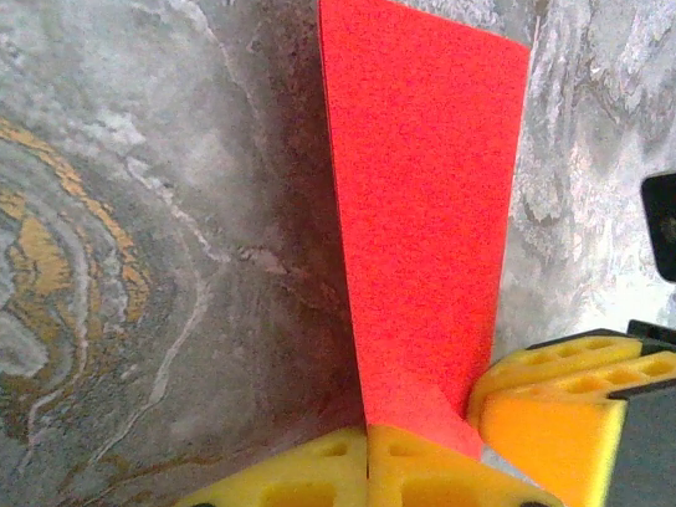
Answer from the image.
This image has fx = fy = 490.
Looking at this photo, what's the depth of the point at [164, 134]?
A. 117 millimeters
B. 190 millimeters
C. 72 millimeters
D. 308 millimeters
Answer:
C
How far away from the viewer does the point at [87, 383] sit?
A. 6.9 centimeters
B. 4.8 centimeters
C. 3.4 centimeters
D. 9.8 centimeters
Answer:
A
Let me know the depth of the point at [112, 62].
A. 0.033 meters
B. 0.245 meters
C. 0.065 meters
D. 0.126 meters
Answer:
C
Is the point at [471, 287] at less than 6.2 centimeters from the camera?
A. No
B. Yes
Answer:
A
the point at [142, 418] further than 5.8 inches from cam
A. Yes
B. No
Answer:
B
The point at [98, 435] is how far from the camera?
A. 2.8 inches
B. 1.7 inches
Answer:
A
